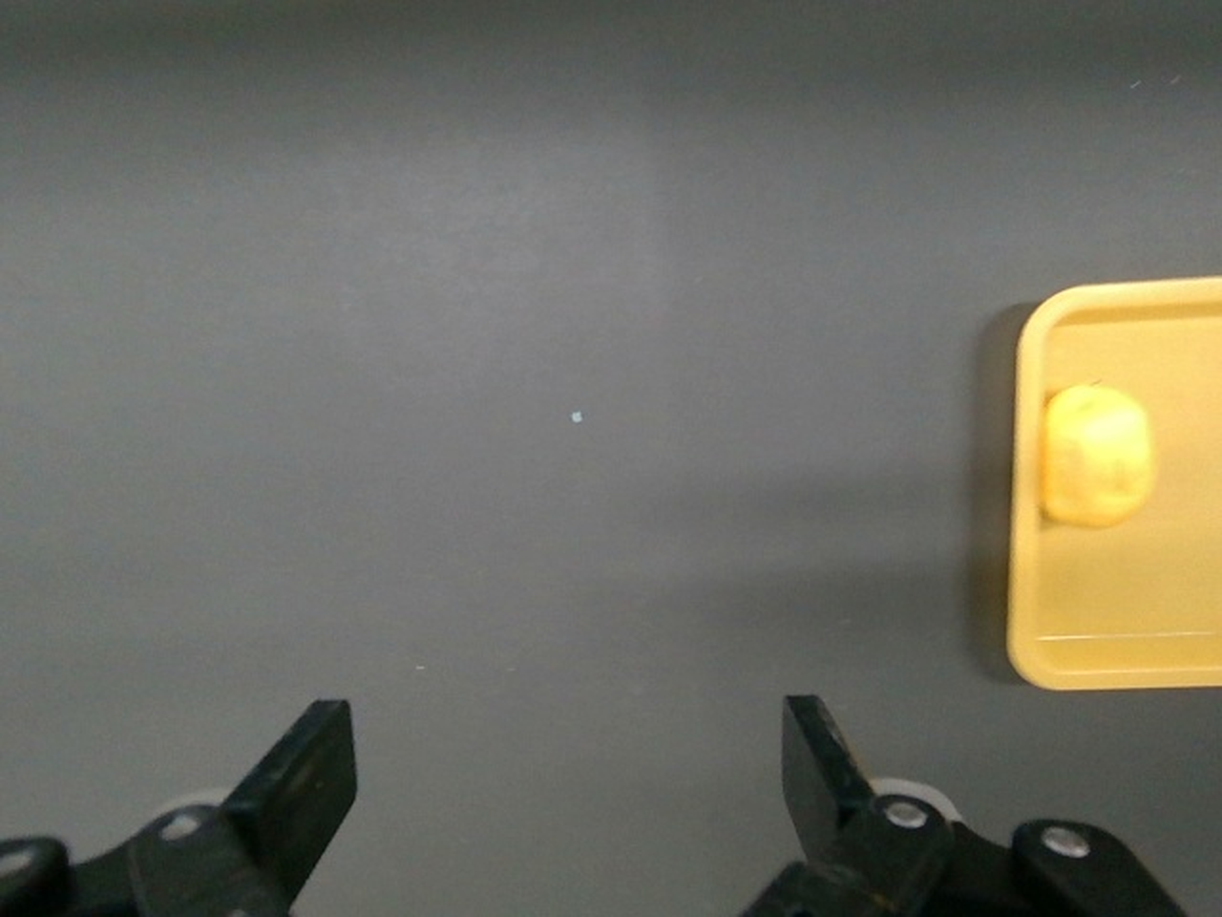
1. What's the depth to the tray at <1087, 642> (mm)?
Roughly 504 mm from the viewpoint.
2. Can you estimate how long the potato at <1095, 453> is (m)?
It measures roughly 0.088 m.
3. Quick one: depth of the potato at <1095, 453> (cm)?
I'd estimate 44.3 cm.
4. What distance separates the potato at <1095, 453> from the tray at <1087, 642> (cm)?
Straight line: 14.6 cm.
